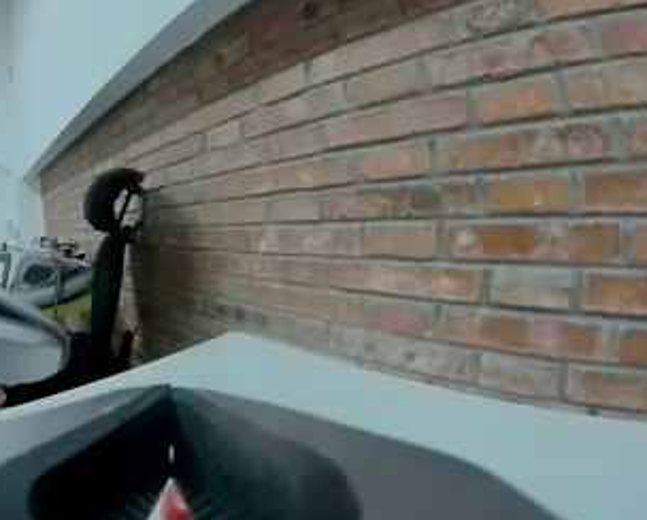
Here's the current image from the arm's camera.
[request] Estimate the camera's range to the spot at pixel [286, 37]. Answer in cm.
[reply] 52 cm
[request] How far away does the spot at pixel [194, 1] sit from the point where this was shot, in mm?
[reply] 431 mm
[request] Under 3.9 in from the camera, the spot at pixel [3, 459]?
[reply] yes
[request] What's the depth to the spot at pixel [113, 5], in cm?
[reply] 55 cm
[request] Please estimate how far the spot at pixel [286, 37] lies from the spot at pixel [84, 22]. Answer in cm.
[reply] 72 cm
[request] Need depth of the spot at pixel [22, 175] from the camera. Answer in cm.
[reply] 134 cm
